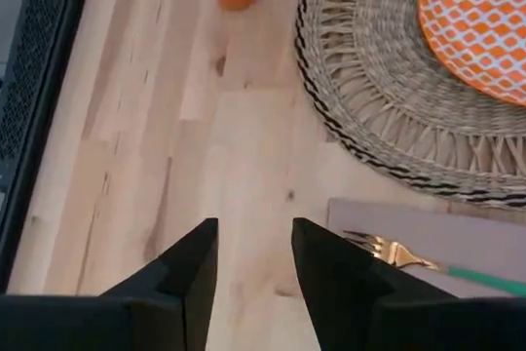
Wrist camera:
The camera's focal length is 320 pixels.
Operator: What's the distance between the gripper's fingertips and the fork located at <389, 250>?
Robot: 22.8 cm
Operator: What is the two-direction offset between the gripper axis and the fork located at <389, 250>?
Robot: right 13.6 cm, down 10.3 cm
